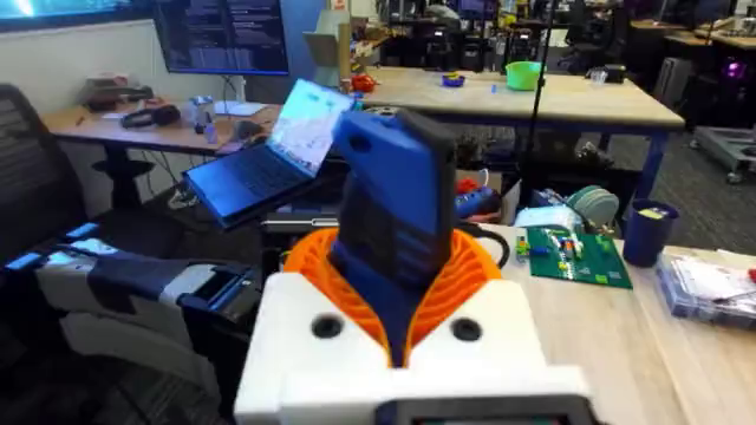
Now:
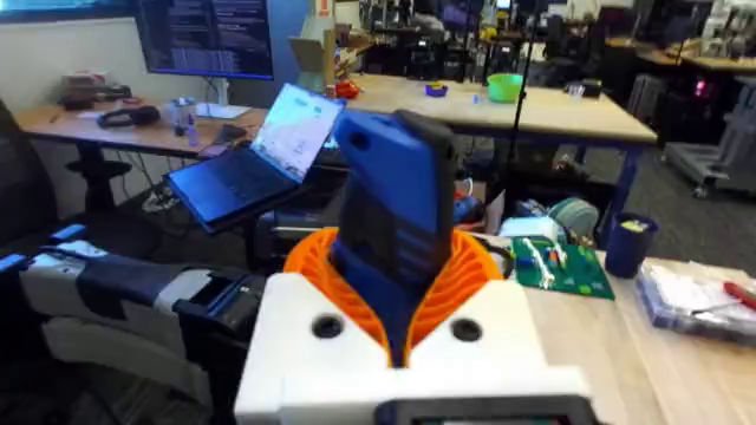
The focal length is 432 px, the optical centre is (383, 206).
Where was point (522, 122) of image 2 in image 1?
[541, 110]
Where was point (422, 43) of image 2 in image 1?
[438, 33]
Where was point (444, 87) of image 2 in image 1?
[461, 78]
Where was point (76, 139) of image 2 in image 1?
[101, 140]
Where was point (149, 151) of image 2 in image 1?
[170, 150]
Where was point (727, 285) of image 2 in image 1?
[751, 273]
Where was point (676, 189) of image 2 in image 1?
[707, 174]
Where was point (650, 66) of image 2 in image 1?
[678, 48]
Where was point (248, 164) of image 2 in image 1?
[262, 160]
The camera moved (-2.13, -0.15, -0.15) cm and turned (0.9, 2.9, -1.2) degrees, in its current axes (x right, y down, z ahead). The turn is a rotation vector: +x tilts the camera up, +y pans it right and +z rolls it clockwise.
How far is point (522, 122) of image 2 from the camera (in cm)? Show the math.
Match in image 1: (541, 110)
Lens distortion: small
Without the rotation = (541, 110) rotated by (-0.9, -2.9, 1.2) degrees = (518, 122)
Parallax in x = 518 - 522 = -4 px, too small to triangulate
Estimated depth: about 238.7 cm
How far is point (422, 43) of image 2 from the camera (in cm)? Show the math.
Match in image 1: (438, 33)
Lens distortion: small
Without the rotation = (438, 33) rotated by (-0.9, -2.9, 1.2) degrees = (419, 43)
Parallax in x = 419 - 422 = -3 px, too small to triangulate
Estimated depth: about 301.2 cm
